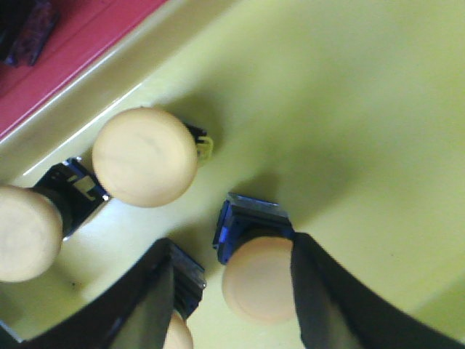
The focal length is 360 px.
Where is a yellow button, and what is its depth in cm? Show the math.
Pixel: (144, 153)
Edges: (92, 157), (196, 157)
Apparent span = 196 - 92 = 104 px
Physical span: about 3.9 cm
Depth = focal length * physical span / apparent span = 360 * 3.9 / 104 = 13.5 cm
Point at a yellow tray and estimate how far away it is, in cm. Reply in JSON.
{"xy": [328, 103], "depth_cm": 20.5}
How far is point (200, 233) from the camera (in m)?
0.216
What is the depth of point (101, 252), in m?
0.216
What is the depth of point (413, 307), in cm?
22.8
